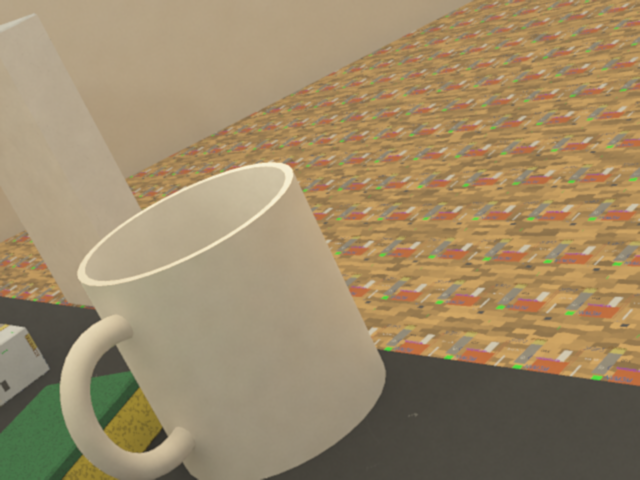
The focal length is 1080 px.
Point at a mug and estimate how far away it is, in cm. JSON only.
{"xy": [224, 332], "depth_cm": 37.0}
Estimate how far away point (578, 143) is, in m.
2.416
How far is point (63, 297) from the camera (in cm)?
300.5
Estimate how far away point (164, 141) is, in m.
3.979
